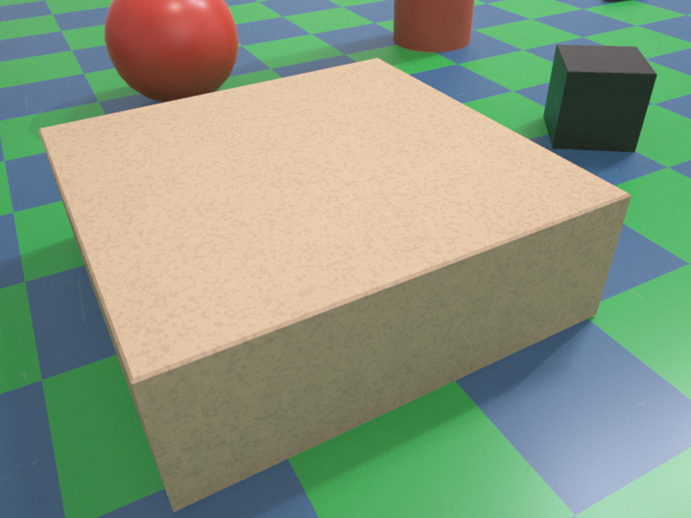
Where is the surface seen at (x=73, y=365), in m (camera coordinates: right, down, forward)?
(-0.092, 0.036, 0.208)

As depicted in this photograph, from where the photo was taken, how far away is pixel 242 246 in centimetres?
17.4

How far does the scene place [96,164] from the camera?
0.707 ft

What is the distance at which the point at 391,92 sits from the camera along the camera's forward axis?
0.263 metres

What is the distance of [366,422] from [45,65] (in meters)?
0.399

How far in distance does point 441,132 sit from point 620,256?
9.1cm

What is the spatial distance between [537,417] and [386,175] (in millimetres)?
90

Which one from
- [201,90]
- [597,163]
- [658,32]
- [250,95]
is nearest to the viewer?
[250,95]

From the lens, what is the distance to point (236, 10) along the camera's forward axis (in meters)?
0.563

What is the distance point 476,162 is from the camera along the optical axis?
0.693 feet

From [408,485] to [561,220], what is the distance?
88 millimetres

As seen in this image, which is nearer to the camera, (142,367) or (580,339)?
(142,367)

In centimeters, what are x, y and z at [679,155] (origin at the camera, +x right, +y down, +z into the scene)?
(17.3, -5.4, 32.1)

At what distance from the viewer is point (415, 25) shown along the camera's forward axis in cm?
45.2

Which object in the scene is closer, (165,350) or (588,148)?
(165,350)

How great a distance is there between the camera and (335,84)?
0.272 meters

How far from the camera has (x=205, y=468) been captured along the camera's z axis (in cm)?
16.1
